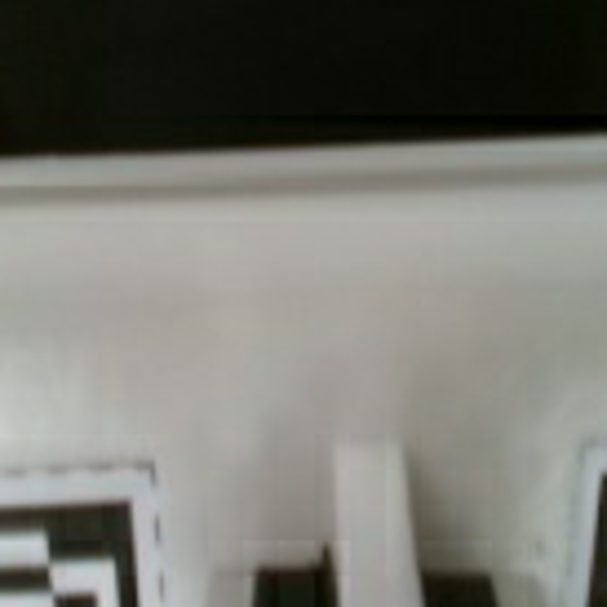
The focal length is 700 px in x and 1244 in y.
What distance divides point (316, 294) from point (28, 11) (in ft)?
0.219

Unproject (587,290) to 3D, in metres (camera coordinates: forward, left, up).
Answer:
(0.103, -0.042, 0.001)

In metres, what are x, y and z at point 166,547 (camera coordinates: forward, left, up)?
(0.114, 0.022, -0.022)

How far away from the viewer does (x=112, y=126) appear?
13.5cm

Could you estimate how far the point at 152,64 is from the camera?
0.435 feet

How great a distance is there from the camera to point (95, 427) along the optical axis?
109mm

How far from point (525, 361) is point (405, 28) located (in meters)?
0.044

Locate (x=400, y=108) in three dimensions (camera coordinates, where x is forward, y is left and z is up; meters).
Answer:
(0.134, -0.019, 0.021)

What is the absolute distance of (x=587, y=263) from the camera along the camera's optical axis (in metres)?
0.102

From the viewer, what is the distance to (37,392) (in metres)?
0.108

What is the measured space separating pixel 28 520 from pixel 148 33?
53 millimetres

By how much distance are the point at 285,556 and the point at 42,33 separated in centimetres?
7.1

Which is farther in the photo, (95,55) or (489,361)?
(95,55)

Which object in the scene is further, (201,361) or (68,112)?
(68,112)

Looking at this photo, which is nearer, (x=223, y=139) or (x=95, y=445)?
(x=95, y=445)

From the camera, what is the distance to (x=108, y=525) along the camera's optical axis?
113 millimetres

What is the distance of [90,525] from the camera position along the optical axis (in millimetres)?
114

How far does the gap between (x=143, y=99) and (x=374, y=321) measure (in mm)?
56

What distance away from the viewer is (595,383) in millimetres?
107

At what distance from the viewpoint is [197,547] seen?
4.50 inches
